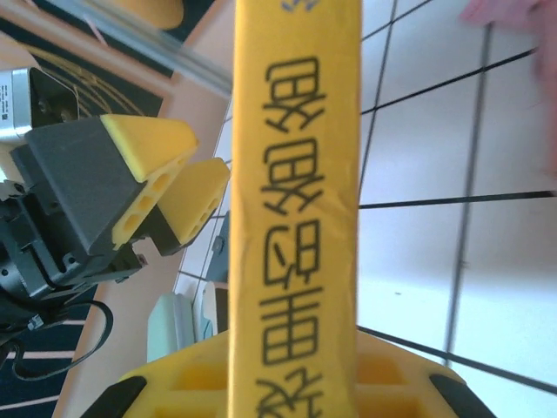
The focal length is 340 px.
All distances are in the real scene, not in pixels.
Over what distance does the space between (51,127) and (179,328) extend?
382 millimetres

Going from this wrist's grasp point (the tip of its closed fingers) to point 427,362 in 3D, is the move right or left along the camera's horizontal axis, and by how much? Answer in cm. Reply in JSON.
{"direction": "right", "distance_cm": 2.7}

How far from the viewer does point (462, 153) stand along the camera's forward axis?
0.24m

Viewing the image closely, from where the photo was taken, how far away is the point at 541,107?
20.6 centimetres

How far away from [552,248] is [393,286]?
99mm

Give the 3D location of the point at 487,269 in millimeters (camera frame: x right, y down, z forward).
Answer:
(125, 34, 203)

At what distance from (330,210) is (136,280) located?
65.9 cm

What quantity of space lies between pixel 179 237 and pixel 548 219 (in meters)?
0.22

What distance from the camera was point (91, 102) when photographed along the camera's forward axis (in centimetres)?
63.1

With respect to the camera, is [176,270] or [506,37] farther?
[176,270]

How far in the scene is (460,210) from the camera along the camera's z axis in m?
0.23

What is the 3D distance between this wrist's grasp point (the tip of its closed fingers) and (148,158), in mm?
96

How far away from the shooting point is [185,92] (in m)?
0.73

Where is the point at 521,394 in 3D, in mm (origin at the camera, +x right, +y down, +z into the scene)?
(123, 91, 172)

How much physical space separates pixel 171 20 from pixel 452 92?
56.7 centimetres

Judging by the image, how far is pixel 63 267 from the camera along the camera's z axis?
145 millimetres

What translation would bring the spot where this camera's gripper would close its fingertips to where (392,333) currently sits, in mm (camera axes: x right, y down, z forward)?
(78, 50, 147)

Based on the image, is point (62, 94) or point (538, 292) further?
point (62, 94)

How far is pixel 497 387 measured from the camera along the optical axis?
0.591 ft

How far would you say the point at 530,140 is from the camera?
0.674 ft

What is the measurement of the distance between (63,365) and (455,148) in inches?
26.43

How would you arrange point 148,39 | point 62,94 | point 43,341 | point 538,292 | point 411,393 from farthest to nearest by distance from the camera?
point 148,39
point 43,341
point 62,94
point 538,292
point 411,393

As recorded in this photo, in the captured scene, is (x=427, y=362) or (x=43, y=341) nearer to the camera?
(x=427, y=362)

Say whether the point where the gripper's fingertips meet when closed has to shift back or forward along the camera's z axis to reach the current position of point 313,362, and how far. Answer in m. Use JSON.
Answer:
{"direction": "back", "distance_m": 0.040}

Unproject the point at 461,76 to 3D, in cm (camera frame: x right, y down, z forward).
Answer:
(14.0, -10.4, 26.0)

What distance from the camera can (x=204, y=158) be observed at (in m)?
0.74

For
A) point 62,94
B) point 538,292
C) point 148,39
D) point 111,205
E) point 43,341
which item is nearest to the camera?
point 111,205
